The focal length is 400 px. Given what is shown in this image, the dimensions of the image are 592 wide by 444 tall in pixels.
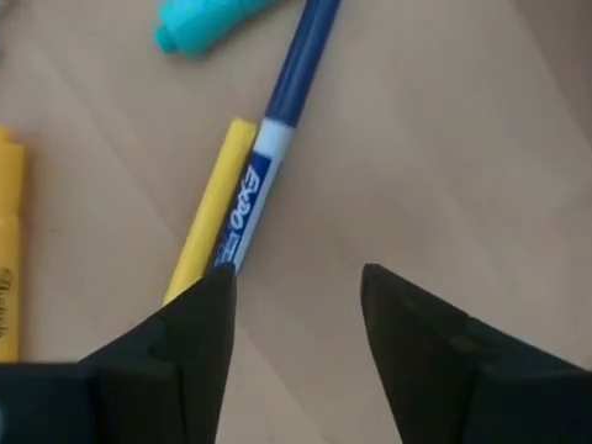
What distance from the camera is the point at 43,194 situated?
0.14 m

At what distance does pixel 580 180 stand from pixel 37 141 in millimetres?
195

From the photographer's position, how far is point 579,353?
0.531ft

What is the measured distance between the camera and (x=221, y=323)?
0.261 ft

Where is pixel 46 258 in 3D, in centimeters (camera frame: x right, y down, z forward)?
(-9.5, 1.4, 14.3)

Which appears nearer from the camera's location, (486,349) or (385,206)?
(486,349)

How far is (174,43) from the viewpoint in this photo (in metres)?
0.12

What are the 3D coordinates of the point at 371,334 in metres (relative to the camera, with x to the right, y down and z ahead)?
(0.018, 0.028, 0.100)

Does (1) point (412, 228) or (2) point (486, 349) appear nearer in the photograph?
(2) point (486, 349)

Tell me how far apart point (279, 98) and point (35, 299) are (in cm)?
11.9

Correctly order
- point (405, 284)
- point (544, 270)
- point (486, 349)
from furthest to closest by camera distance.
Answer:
point (544, 270) > point (405, 284) > point (486, 349)

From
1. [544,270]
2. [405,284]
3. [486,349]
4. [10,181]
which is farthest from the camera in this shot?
[544,270]

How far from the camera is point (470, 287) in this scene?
15.4cm

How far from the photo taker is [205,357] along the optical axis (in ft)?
0.22

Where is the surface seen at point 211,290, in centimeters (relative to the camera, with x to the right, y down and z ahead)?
(-1.8, 1.4, 8.3)

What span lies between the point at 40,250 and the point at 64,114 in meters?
0.05

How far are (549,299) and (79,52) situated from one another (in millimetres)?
192

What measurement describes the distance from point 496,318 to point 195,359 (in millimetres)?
133

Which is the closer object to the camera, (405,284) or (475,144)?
(405,284)

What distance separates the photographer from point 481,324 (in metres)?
0.07

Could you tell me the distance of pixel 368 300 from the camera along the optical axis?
102mm

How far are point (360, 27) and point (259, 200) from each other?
0.07 meters

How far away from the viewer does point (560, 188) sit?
0.15 metres
